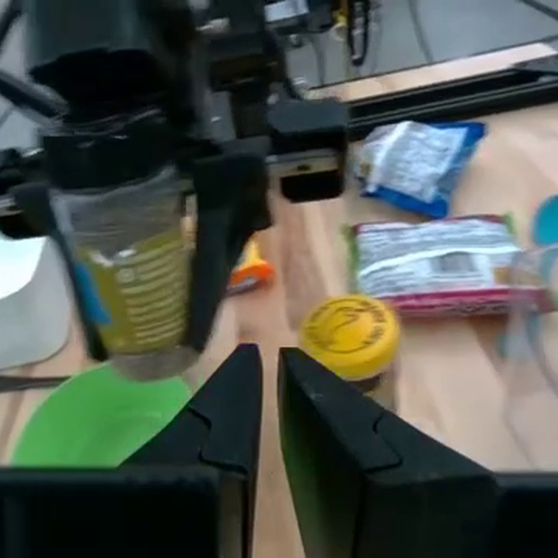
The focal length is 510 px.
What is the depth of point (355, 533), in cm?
6.1
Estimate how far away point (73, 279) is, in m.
0.20
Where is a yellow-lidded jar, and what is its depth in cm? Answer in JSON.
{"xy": [352, 334], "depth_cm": 24.5}
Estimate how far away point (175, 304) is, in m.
0.20
